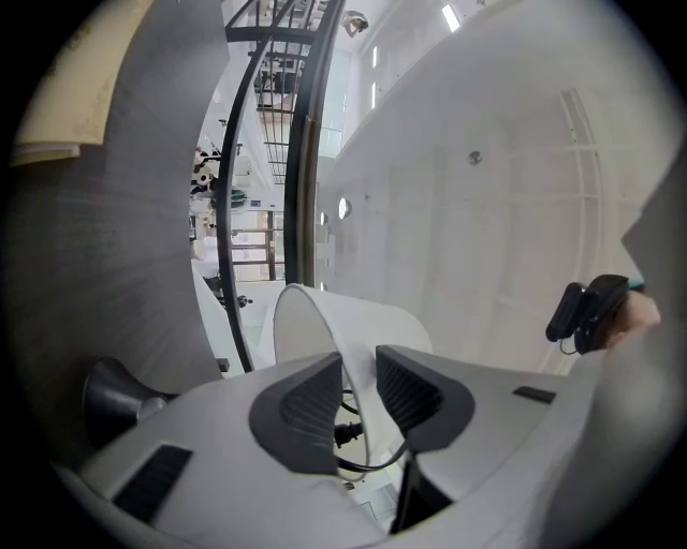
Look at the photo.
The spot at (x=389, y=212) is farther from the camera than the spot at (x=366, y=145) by 0.97 m.
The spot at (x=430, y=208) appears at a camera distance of 2.80 m.
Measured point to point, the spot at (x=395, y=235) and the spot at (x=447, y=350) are 2.72 m apart.
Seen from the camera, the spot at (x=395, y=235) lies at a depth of 3.78 m.
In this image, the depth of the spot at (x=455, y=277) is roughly 2.47 m.
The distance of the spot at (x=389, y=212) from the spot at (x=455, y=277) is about 2.27 m.
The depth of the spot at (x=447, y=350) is 2.59 m.
